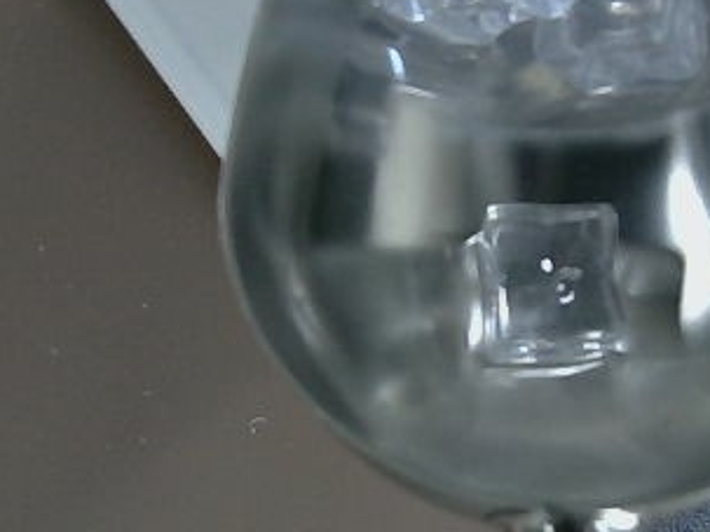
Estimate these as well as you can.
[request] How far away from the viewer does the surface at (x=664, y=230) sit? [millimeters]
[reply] 172 mm.
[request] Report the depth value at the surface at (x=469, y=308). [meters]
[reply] Somewhere near 0.158 m.
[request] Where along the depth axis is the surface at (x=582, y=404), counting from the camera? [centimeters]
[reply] Estimated at 14.6 cm.
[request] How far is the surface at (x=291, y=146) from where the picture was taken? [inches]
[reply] Roughly 7.4 in.
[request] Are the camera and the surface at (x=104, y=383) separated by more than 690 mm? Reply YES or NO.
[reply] NO.
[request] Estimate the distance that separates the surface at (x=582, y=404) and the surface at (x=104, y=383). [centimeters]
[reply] Estimated: 21.2 cm.
